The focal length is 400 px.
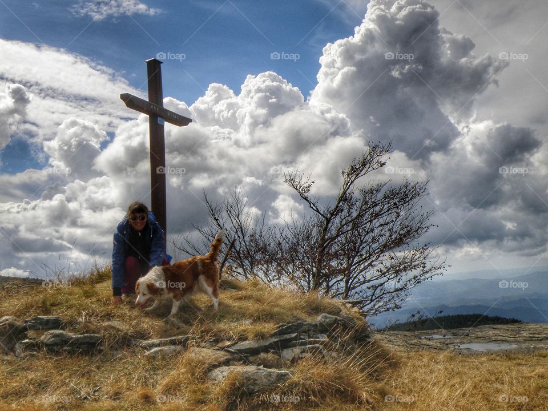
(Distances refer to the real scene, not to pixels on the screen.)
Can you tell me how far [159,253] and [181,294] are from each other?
3.23 feet

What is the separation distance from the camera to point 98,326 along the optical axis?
247 inches

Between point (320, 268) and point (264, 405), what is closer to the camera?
point (264, 405)

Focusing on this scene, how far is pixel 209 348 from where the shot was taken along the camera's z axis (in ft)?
19.1

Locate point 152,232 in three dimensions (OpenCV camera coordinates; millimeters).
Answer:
(-2209, 481, 7191)

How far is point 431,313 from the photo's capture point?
11.8 meters

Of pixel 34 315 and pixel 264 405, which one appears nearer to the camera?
pixel 264 405

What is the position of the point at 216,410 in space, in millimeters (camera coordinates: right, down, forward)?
(-677, 2420, 4680)

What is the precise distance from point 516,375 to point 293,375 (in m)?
4.37

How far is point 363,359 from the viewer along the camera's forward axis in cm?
655

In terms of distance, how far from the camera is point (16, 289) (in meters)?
7.89

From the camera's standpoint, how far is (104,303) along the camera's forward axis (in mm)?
6992

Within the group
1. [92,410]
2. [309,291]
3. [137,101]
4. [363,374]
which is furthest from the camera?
[309,291]

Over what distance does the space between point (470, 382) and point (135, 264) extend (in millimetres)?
6036

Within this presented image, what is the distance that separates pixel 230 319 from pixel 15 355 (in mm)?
3300

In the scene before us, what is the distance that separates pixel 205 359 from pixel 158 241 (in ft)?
8.19

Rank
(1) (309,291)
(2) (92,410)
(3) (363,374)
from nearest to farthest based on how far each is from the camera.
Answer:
(2) (92,410)
(3) (363,374)
(1) (309,291)

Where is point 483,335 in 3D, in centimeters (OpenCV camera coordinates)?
(624, 389, 1183)

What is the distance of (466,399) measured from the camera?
5.85 meters

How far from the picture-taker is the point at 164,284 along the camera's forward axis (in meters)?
6.23

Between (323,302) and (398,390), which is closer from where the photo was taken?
(398,390)

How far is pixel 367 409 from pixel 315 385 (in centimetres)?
73

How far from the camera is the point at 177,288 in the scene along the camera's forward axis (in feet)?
21.0
